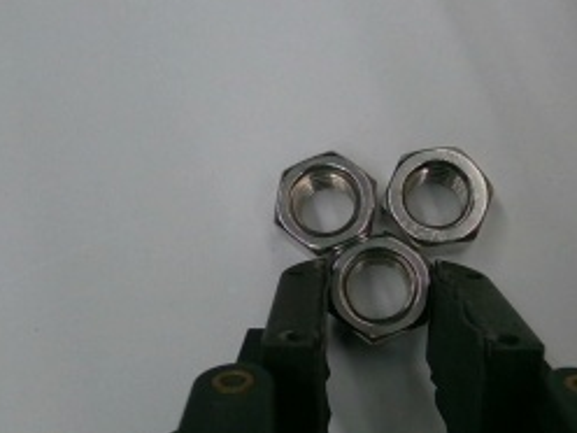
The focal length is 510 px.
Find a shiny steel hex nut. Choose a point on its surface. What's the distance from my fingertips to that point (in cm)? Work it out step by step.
Where the fingertips would meet: pixel (369, 292), depth ≈ 11.2 cm
Shiny steel hex nut: pixel (382, 250), depth ≈ 9.2 cm
Ahead = object depth − fingertip depth = 9.2 − 11.2 = -2.0 cm
Right of the fingertips ≈ 0.1 cm
Down from the fingertips ≈ -0.9 cm
Distance = √(ahead² + right² + down²) = √((-2.0)² + 0.1² + (-0.9)²) = 2.2 cm
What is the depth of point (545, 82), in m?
0.122
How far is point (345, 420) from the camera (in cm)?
11.0
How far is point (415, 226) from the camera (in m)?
0.093
